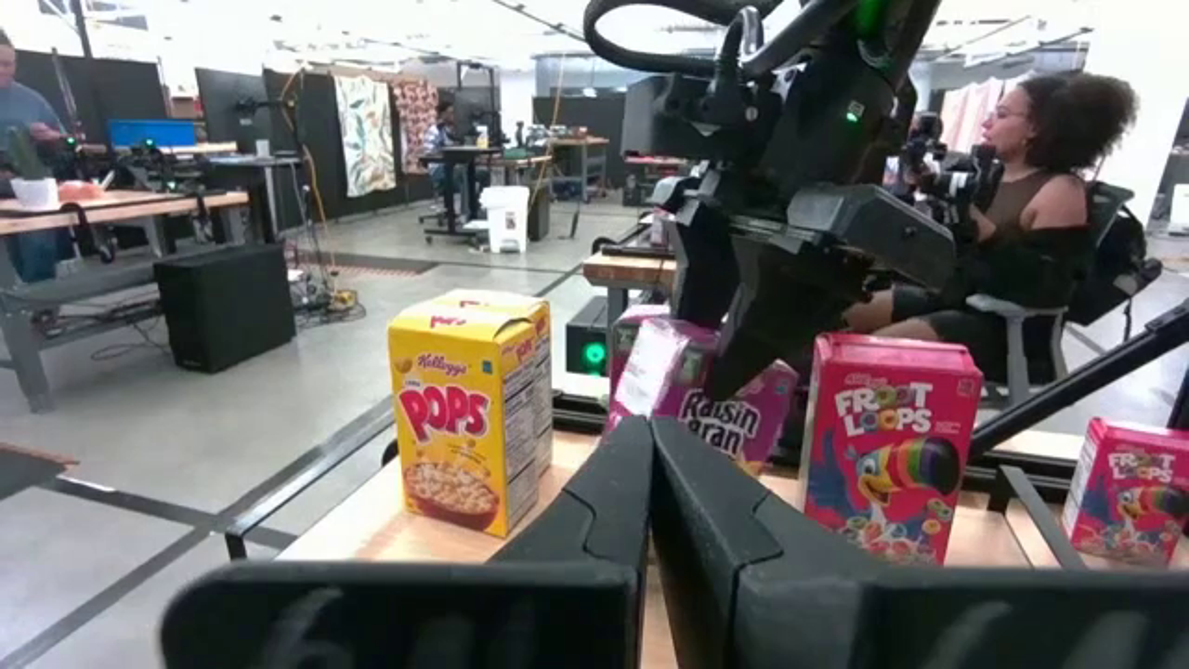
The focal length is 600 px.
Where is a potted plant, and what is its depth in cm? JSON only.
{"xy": [34, 186], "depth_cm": 241.9}
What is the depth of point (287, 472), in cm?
214.1
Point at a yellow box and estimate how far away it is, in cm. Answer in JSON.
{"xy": [459, 350], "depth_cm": 32.5}
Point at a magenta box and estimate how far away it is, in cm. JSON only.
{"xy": [1124, 513], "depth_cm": 54.9}
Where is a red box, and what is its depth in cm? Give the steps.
Position in the image: (894, 387)
Endpoints: (806, 438), (964, 458)
Apparent span = √((964 - 806)² + (458 - 438)²) = 159 px
Real span ≈ 7.5 cm
Distance from the camera = focal length × real span / apparent span = 600 × 7.5 / 159 = 28.3 cm
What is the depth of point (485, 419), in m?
0.332
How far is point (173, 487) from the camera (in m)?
2.047
